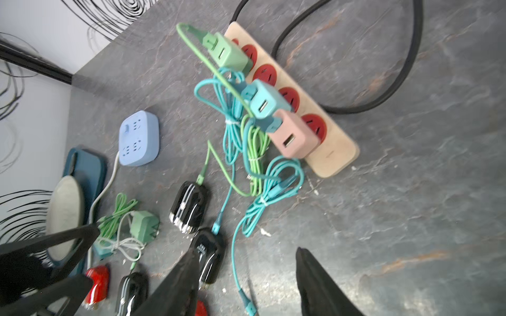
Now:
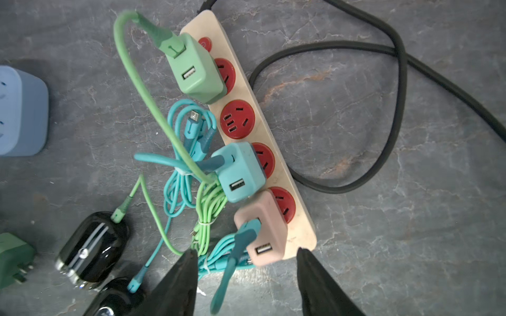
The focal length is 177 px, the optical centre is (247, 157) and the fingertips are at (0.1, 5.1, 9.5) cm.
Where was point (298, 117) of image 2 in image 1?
[319, 63]
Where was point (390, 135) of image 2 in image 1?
[414, 36]
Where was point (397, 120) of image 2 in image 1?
[418, 19]
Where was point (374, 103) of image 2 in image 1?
[394, 15]
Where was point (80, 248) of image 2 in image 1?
[181, 202]
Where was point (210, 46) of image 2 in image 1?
[238, 42]
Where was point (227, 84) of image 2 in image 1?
[252, 58]
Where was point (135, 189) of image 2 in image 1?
[208, 157]
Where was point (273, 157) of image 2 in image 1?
[298, 93]
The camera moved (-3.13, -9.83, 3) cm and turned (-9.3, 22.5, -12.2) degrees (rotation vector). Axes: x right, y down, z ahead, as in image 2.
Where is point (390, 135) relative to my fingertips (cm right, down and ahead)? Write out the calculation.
Match in image 1: (414, 36)
Lens distortion: small
Corrected for the turn = (414, 36) rotated by (9.3, -22.5, 12.2) degrees = (343, 55)
Parallax in y = 55 - 135 = -80 px
Pixels from centre = 55 - 157 = -102 px
Depth = (focal length * move down - pixels from centre * move ahead) / parallax = (177 * (-9.83) - (-102) * 3) / (-80) = (-1739.91 - (-306)) / (-80) = -1433.91 / (-80) = 17.9 cm
Right of the camera: about 14.5 cm
Down from the camera: about -2.0 cm
Offset = (right, down, depth) - fingertips = (14.5, -2.0, 17.9) - (0.1, 5.1, 9.5) = (14.4, -7.1, 8.4) cm
Between the fingers? no
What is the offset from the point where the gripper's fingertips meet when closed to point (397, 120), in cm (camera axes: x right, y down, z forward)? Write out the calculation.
Match in image 1: (418, 19)
Lens distortion: small, but non-square pixels can throw off triangulation
Estimated depth: about 17.7 cm
Right of the camera: about 15.1 cm
Down from the camera: about -3.4 cm
Offset = (right, down, depth) - fingertips = (15.1, -3.4, 17.7) - (0.1, 5.1, 9.5) = (15.0, -8.5, 8.2) cm
Between the fingers? no
